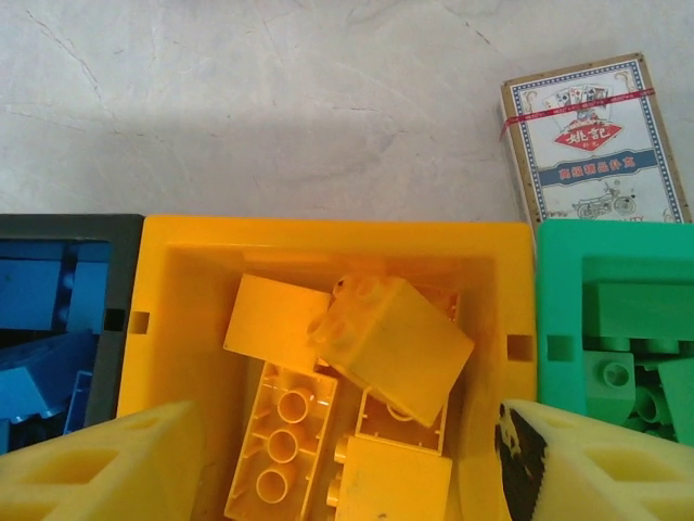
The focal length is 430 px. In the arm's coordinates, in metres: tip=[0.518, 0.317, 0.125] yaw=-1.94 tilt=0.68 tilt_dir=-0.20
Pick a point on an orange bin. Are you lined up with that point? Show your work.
Orange bin: at (193, 257)
Spot straight below the gripper: (373, 393)
Offset right in the picture ≈ -0.056 m
Offset up in the picture ≈ 0.047 m
Picture right, in the arm's axes = (cos(yaw), sin(yaw)) = (cos(-1.94), sin(-1.94)) = (-0.361, -0.933)
Picture up, in the arm's axes = (-sin(yaw), cos(yaw)) = (0.933, -0.361)
Move = offset right · picture right + offset up · picture up = -0.056 · (-0.361, -0.933) + 0.047 · (0.933, -0.361) = (0.064, 0.035) m
Target = tip + move = (0.518, 0.317) + (0.064, 0.035) = (0.582, 0.352) m
Distance to move = √(0.064² + 0.035²) = 0.073 m
Lined up (within 0.02 m)? 0.073 ≥ 0.02, so no
